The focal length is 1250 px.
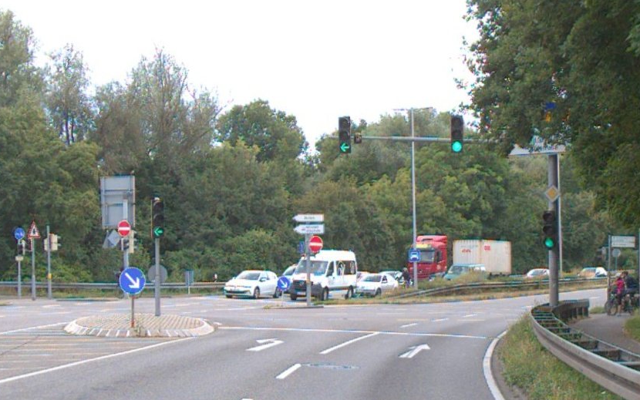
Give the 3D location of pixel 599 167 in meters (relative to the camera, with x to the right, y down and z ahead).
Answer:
(8.85, -0.97, 39.39)

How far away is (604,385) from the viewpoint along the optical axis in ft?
48.2

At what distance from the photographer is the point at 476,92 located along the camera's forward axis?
3119cm

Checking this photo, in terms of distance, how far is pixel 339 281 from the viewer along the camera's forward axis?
68.5 m

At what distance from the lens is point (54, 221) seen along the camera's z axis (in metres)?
77.6

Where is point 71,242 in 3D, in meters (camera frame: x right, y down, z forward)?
(-15.59, 2.57, 78.15)

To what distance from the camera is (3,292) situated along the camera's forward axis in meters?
73.8

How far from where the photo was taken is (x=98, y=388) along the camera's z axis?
16.4 m

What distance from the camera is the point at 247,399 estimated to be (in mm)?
15108

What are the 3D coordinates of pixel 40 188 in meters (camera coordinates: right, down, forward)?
(-17.86, -0.68, 79.97)

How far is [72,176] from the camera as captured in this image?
261ft

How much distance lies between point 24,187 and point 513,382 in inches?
2460

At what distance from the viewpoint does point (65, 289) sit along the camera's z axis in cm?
7635
